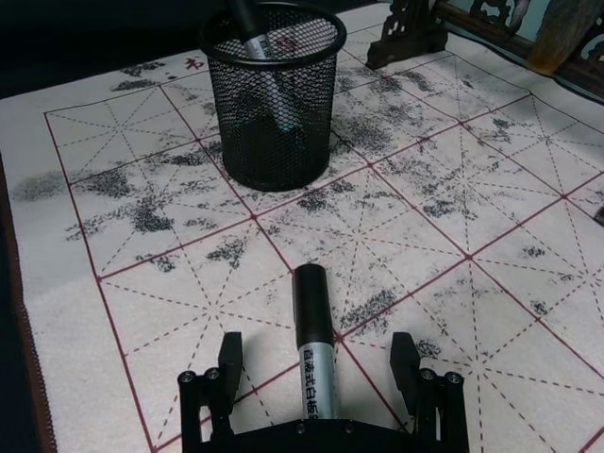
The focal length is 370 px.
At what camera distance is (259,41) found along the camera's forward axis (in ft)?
0.763

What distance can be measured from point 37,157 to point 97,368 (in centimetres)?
19.3

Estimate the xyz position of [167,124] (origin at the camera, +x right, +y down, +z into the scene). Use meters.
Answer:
(-0.113, -0.088, 0.317)

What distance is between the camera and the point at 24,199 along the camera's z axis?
25.8 cm

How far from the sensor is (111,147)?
0.970ft

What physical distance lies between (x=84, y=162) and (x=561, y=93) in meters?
0.432

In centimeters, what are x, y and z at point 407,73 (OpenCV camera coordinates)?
(11.0, -15.7, 37.9)

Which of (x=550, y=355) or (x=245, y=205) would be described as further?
(x=245, y=205)

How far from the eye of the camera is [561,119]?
0.329 meters

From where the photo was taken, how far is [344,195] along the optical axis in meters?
0.265

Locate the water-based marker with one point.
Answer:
[316,352]

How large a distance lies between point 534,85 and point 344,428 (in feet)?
1.296

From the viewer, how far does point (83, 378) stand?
0.592 ft

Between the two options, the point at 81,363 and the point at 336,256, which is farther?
the point at 336,256

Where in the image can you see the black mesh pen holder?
[274, 105]

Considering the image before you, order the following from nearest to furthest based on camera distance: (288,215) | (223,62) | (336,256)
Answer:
(223,62) → (336,256) → (288,215)

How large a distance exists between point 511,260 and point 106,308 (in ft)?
0.796

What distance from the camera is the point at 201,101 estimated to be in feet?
1.113

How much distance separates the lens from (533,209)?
25.8 centimetres
